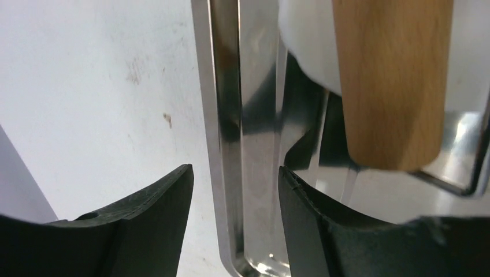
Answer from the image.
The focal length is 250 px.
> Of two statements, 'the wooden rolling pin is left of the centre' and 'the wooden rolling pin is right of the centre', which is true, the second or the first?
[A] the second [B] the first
A
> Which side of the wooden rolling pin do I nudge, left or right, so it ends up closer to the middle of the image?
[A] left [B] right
B
